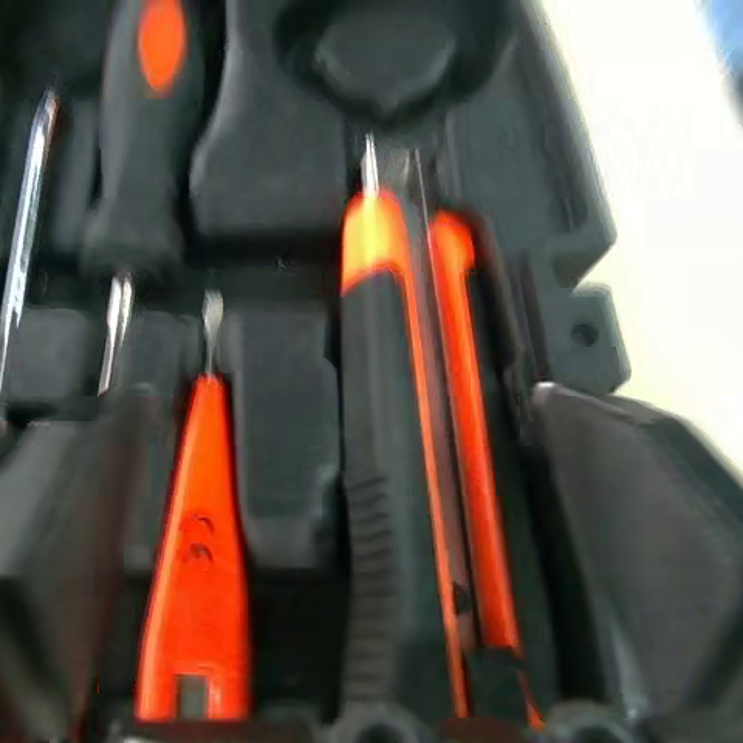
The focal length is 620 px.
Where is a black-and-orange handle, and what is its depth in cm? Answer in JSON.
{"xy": [154, 58], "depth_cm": 14.6}
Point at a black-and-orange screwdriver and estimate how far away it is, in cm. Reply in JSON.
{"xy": [195, 630], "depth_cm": 10.3}
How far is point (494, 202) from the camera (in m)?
0.127
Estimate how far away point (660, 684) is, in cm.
7.2
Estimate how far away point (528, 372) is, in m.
0.114
